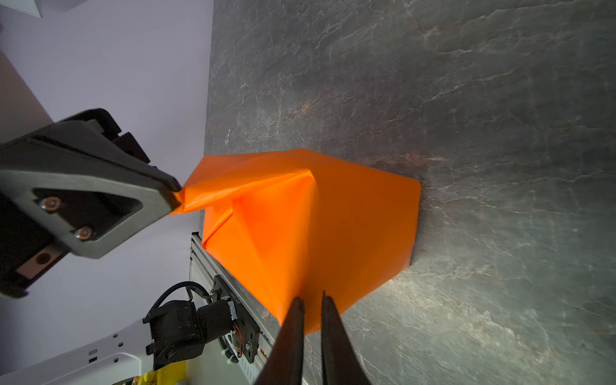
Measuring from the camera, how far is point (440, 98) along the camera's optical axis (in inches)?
7.11

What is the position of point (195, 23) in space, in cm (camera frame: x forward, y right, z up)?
(55.9, -30.1, 39.2)

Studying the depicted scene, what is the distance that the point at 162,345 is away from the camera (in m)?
0.335

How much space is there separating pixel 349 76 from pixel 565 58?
166 millimetres

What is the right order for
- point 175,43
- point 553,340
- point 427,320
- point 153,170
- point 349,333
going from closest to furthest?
point 153,170, point 553,340, point 427,320, point 349,333, point 175,43

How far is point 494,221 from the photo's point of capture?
0.155m

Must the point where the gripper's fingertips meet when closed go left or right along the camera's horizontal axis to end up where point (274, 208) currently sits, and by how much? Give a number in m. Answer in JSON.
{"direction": "left", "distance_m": 0.018}

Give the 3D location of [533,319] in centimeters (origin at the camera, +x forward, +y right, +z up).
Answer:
(14.2, 14.6, -8.3)

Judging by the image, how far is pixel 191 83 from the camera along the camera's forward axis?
22.63 inches

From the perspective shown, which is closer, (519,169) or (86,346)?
(519,169)

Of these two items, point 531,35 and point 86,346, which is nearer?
point 531,35

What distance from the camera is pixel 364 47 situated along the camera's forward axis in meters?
0.232

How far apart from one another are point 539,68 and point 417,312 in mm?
194

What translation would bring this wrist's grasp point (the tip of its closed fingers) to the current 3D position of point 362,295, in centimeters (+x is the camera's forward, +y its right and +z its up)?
(3.3, 3.1, -1.0)

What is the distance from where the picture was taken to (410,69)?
7.79 inches

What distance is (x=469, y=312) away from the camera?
0.166 metres

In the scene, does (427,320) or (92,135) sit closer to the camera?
(92,135)

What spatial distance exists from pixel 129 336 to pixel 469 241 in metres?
0.471

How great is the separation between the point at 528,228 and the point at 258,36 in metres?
0.443

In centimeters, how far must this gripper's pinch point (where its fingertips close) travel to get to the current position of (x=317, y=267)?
1.7

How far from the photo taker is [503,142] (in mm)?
152

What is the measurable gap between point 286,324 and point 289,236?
3.7 cm

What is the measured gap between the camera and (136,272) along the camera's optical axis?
1.978 ft

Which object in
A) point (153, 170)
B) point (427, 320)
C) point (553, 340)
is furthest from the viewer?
point (427, 320)

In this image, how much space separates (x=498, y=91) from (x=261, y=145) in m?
0.319

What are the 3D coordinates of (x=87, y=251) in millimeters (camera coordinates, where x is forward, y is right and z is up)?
(127, -133, -37)

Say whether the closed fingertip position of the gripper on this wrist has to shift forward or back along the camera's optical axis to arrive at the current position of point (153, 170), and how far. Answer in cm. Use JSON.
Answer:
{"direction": "forward", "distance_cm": 2.1}
